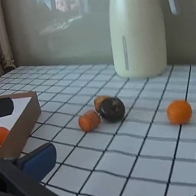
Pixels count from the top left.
distance from the lone orange at x=178, y=111 to the dark fruit at x=113, y=109 is roughly 102 mm
The real-world width of the lone orange at x=178, y=111 is close to 39 mm.
